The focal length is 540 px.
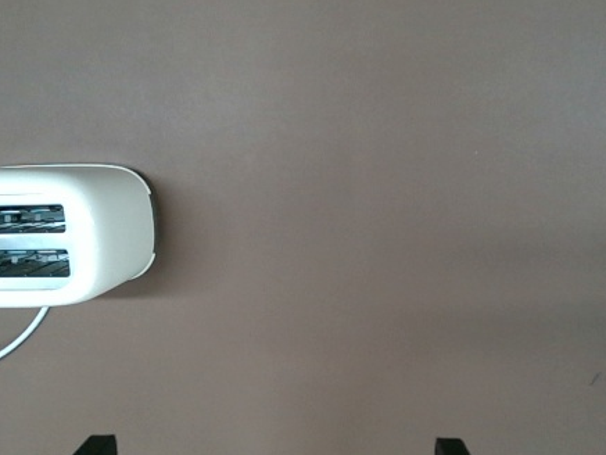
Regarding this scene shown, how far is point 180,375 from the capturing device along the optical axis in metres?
0.668

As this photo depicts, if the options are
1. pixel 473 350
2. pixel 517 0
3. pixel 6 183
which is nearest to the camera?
pixel 6 183

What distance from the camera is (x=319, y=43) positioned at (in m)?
0.612

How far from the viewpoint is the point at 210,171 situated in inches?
25.02

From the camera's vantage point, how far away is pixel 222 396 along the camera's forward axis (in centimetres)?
66.8

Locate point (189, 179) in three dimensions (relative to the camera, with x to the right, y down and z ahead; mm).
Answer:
(-133, -55, 638)

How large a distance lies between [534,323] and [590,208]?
0.486 ft

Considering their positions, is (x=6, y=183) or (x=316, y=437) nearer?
(x=6, y=183)

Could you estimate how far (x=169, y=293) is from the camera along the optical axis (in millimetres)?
656

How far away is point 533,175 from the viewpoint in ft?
2.017

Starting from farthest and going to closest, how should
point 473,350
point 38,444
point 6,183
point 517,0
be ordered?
point 38,444 > point 473,350 > point 517,0 > point 6,183

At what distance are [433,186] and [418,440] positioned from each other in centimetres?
31.8

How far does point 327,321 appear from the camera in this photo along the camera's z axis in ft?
2.128

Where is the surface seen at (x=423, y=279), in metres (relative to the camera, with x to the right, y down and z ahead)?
(0.144, 0.062, 0.636)

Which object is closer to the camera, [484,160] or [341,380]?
[484,160]

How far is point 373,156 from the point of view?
0.623 m

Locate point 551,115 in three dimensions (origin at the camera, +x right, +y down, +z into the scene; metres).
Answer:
(0.278, -0.124, 0.606)

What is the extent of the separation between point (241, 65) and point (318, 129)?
0.365 ft

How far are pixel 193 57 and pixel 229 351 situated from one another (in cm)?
34.9

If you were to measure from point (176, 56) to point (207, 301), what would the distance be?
0.287 metres

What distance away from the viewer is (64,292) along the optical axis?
1.653 feet

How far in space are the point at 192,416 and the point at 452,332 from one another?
0.346 metres
